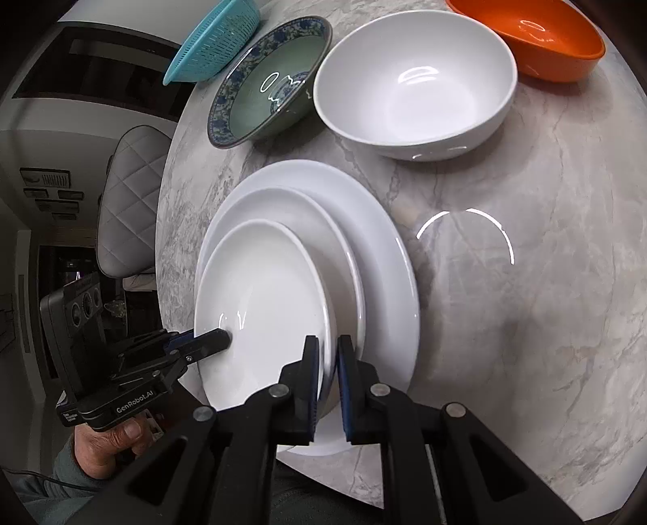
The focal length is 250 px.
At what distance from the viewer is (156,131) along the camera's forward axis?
1.707 ft

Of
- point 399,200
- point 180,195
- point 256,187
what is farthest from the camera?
point 180,195

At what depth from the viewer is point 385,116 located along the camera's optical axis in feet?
0.457

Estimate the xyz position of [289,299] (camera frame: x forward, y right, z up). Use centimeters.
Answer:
(16.4, -2.4, -1.4)

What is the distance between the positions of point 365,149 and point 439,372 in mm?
154

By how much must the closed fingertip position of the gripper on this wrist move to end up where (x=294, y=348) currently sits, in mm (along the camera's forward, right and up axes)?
(31, -21, -11)

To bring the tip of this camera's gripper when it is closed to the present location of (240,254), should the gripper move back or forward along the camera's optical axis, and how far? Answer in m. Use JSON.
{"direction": "forward", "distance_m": 0.054}

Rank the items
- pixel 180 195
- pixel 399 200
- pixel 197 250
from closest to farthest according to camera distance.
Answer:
pixel 399 200
pixel 197 250
pixel 180 195

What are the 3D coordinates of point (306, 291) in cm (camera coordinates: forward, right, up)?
(15.4, -1.1, -0.8)

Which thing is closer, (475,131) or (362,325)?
(475,131)

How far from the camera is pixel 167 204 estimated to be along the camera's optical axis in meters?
0.391

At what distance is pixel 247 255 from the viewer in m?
0.182

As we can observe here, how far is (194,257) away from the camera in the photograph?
29.9 centimetres

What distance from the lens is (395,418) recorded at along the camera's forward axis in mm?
62

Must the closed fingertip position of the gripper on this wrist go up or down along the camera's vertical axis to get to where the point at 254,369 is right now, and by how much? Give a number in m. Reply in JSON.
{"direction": "down", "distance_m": 0.037}

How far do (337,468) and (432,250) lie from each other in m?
0.192

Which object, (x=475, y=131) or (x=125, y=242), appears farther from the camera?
(x=125, y=242)

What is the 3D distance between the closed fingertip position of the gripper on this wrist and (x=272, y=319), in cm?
6.0

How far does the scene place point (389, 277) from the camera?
0.115 m

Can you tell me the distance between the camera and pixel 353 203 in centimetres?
12.8

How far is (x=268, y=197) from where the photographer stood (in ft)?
0.544

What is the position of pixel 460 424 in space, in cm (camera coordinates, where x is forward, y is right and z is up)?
(5.7, 4.1, -4.4)

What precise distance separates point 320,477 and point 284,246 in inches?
8.26

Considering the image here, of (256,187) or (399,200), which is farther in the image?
(256,187)

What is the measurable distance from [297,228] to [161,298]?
38.8cm

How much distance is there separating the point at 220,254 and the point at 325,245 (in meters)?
0.098

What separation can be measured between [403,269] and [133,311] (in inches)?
123.15
